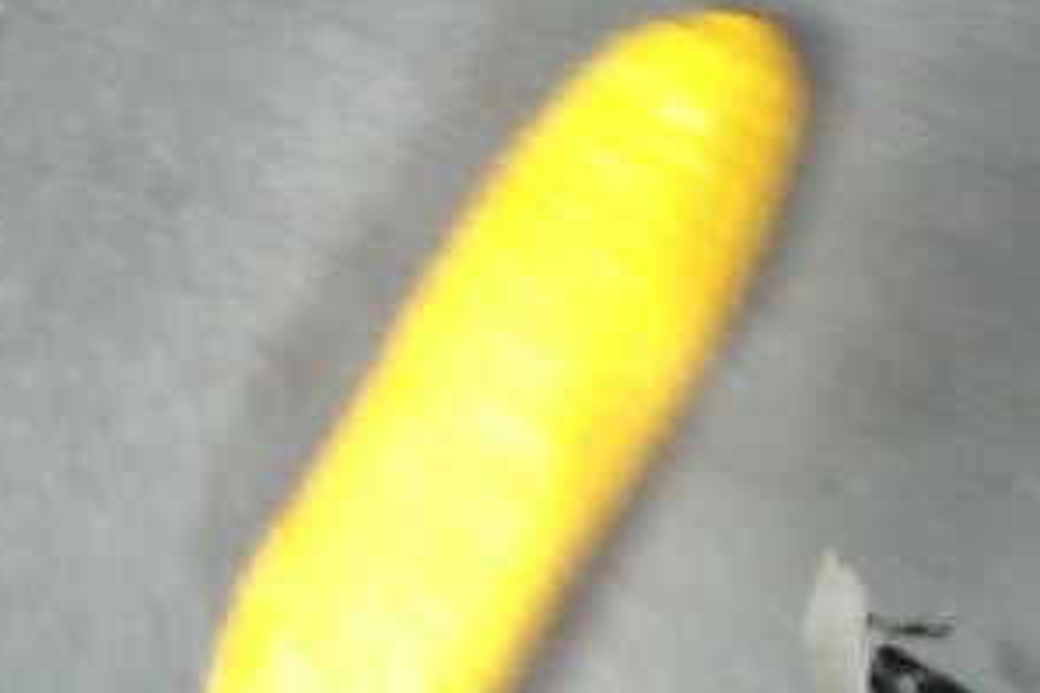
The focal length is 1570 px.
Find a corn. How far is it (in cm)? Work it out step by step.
Location: (516, 428)
Edge pixels: (385, 343), (628, 490)
Span in the image = √((628 - 385)² + (490 - 343)²) = 284 px
True span ≈ 4.3 cm
Depth = focal length × true span / span in the image = 1570 × 4.3 / 284 = 23.8 cm
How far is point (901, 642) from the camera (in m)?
0.24
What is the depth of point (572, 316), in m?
0.23
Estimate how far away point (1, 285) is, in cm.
27.7
